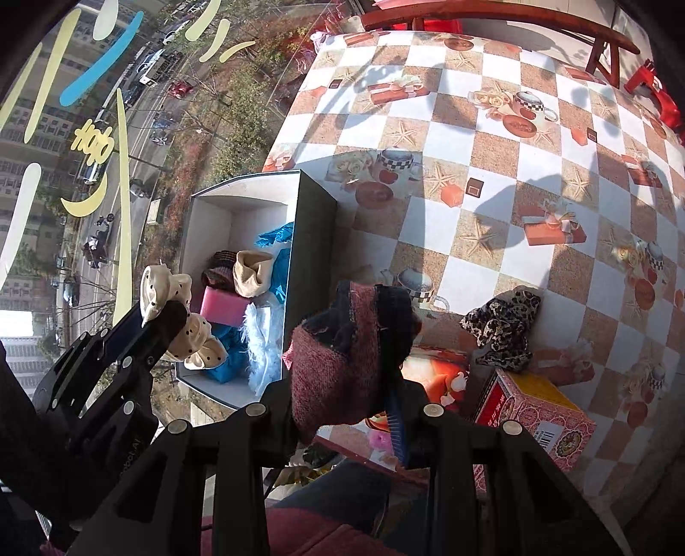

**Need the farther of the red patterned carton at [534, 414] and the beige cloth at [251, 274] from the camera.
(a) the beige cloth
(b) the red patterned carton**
a

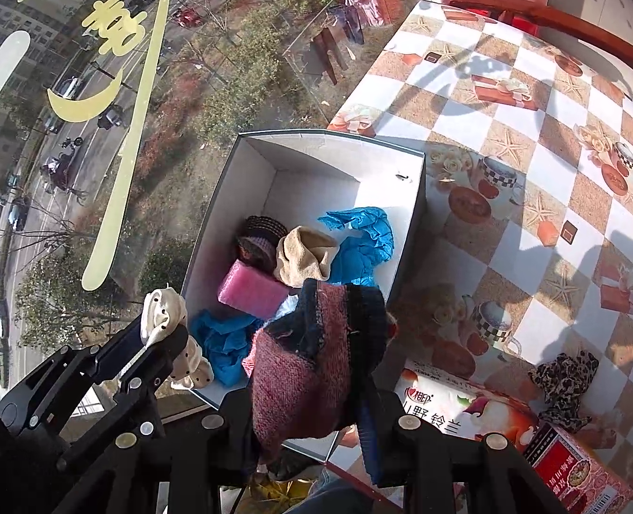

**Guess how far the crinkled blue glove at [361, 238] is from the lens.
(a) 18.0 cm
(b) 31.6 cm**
b

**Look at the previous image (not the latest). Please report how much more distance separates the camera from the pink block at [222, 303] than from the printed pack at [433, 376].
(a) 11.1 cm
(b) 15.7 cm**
a

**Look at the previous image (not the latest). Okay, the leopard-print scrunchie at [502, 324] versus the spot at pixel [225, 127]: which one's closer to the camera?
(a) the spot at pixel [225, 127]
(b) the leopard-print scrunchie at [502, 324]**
b

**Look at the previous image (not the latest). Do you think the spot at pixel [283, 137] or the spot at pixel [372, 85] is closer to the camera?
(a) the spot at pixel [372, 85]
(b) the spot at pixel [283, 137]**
a

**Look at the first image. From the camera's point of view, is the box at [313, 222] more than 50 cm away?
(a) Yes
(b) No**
b

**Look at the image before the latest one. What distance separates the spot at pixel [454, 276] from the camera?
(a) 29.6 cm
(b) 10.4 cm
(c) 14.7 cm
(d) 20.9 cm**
a

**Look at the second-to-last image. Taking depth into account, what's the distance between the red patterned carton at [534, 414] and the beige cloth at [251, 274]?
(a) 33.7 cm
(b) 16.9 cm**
a

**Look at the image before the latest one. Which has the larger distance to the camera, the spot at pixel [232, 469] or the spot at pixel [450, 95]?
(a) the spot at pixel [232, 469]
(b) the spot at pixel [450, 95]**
b

